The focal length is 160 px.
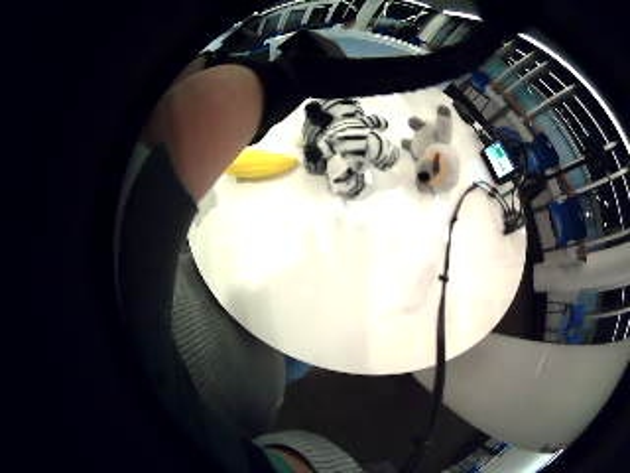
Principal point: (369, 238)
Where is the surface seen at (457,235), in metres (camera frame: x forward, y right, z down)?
(0.279, 0.169, -0.006)

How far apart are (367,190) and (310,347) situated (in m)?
0.249

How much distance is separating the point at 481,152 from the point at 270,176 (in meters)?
0.582

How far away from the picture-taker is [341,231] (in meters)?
0.224

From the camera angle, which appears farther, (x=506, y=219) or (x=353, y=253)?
(x=506, y=219)

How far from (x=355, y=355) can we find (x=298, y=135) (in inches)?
14.95

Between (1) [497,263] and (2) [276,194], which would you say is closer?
(2) [276,194]

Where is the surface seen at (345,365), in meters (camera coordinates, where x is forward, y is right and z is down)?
(0.179, -0.034, 0.179)

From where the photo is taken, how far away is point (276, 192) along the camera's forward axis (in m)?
0.213

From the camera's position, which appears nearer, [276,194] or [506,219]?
[276,194]

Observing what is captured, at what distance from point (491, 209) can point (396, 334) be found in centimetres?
36.7

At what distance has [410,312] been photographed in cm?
22.0

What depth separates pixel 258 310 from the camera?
174 mm

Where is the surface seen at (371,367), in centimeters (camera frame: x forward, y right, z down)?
(18.4, 0.2, 18.6)

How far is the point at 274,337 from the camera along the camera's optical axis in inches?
6.65

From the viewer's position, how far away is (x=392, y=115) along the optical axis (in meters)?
0.321

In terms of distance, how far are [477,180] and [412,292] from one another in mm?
341

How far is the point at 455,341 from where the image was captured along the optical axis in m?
0.220

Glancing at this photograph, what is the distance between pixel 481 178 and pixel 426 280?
0.339m

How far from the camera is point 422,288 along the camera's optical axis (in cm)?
23.4

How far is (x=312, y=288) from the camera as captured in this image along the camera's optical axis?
0.198 metres
